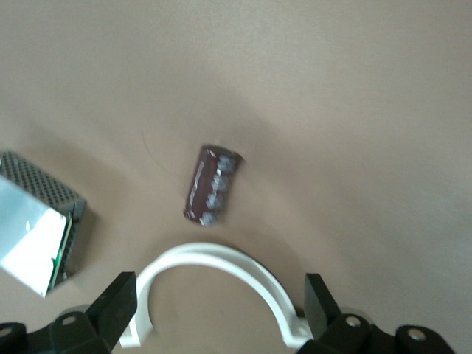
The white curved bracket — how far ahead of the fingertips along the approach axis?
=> Approx. 7.8 centimetres.
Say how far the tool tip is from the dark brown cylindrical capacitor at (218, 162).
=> I estimate 9.1 centimetres.
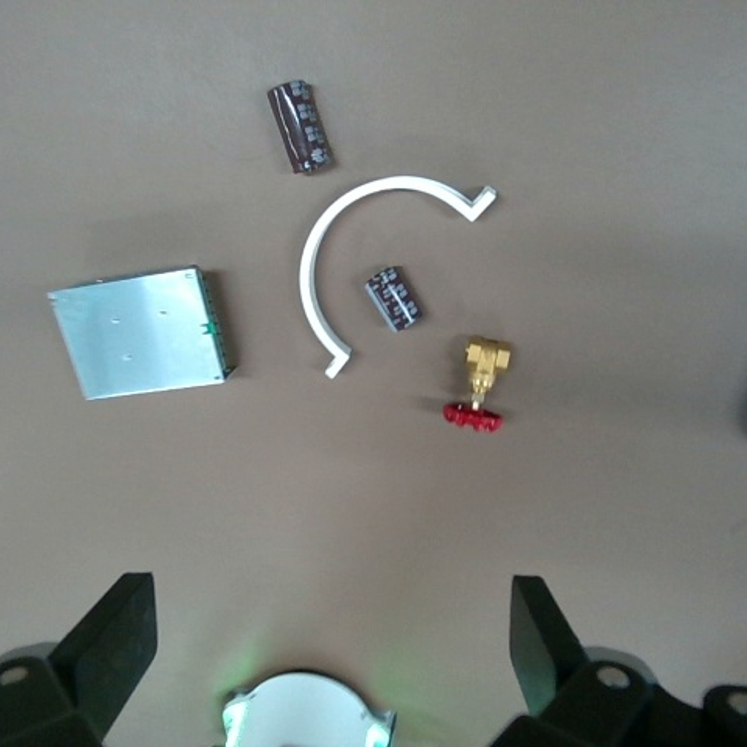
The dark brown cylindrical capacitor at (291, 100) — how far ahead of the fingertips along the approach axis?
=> Approx. 29.3 centimetres.
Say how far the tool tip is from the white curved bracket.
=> I estimate 35.8 centimetres.
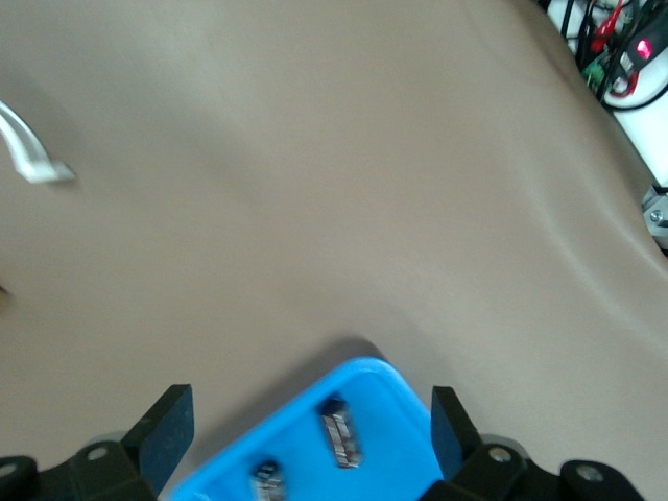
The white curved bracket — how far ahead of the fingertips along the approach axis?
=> Approx. 17.7 centimetres.
